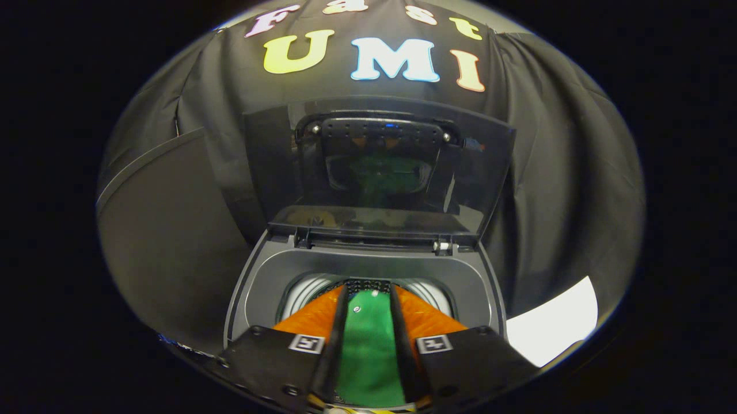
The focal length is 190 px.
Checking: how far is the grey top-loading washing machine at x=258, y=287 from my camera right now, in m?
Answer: Approximately 0.223 meters.
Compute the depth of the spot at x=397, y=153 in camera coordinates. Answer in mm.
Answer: Roughly 203 millimeters.
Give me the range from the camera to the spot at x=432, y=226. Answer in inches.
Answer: 10.8 inches, roughly.
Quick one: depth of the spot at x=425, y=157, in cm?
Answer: Around 20.4 centimeters.
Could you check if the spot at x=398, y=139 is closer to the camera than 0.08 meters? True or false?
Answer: False
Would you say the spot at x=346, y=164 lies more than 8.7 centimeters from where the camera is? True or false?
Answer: True
